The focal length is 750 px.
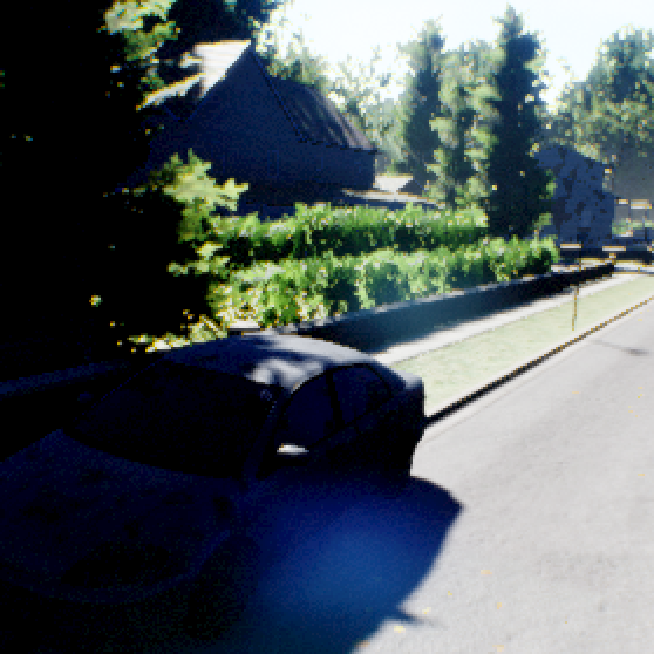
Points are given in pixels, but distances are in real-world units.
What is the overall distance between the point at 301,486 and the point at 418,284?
16110mm

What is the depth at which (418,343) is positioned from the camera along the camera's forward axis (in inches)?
652

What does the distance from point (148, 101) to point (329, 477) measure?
24.5ft

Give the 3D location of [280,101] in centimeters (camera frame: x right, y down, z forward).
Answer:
(-244, -1273, 4590)

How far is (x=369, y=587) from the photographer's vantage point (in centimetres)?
581

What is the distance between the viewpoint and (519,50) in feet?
171

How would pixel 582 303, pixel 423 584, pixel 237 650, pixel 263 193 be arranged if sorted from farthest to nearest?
1. pixel 263 193
2. pixel 582 303
3. pixel 423 584
4. pixel 237 650

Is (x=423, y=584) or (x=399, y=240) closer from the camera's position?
(x=423, y=584)

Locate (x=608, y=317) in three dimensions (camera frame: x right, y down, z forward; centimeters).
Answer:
(832, -22, 2154)

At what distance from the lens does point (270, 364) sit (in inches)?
254

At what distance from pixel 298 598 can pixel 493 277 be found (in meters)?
20.3

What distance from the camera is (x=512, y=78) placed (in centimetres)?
5082

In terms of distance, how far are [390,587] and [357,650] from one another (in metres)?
0.94

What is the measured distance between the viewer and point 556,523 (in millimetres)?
7032

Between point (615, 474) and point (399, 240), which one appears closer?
point (615, 474)

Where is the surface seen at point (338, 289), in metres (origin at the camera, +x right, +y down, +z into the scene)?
(0.32, -0.71, 15.98)

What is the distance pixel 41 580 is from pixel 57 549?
0.20 m

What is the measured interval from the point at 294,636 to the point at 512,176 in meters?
51.9

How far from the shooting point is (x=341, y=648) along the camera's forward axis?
16.2 ft

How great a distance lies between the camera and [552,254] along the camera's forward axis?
96.3 ft

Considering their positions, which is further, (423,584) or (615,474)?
(615,474)

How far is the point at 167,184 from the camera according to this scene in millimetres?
11698

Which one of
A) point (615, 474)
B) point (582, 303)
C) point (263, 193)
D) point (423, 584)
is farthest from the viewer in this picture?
point (263, 193)
